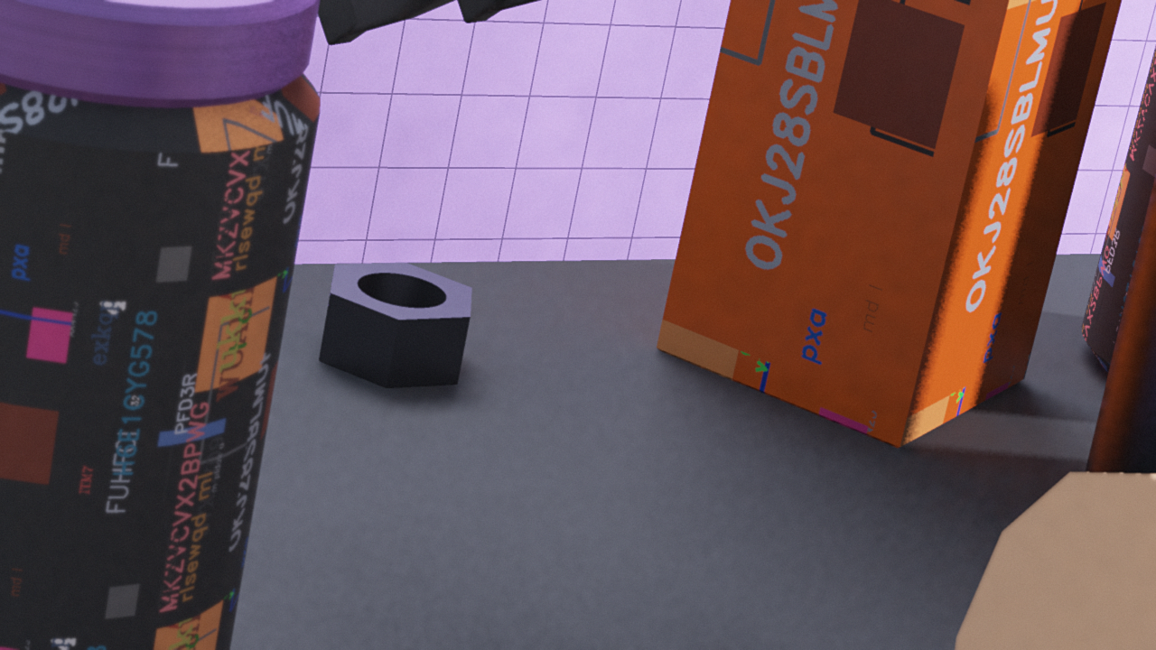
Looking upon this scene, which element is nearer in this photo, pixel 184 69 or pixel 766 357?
pixel 184 69

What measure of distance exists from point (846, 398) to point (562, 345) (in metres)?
0.070

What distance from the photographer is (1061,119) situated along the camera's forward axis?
0.767 metres

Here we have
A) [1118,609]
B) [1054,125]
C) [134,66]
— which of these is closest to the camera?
[1118,609]

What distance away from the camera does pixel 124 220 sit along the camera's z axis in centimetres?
45.9

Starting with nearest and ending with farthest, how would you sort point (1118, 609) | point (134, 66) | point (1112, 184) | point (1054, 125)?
1. point (1118, 609)
2. point (134, 66)
3. point (1054, 125)
4. point (1112, 184)

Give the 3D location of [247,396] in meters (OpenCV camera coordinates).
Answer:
(-0.050, 0.011, 0.489)

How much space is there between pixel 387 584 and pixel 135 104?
0.652ft

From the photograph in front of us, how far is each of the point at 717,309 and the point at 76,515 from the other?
31.4 cm

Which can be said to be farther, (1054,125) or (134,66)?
(1054,125)

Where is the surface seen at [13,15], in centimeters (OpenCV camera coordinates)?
(-7.9, -4.3, 45.1)

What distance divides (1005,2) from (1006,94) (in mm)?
26

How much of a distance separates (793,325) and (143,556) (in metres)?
0.300

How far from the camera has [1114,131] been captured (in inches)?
52.94

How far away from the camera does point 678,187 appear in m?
1.249

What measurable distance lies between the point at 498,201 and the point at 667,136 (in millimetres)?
73

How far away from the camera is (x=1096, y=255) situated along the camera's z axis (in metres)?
0.915

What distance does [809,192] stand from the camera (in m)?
0.749

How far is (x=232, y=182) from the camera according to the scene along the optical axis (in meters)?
0.467

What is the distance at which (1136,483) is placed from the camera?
0.334 meters

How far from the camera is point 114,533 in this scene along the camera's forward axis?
1.574 feet

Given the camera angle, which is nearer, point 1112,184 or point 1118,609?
point 1118,609

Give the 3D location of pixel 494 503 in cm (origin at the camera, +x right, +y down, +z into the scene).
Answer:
(-1.8, 3.8, 68.2)
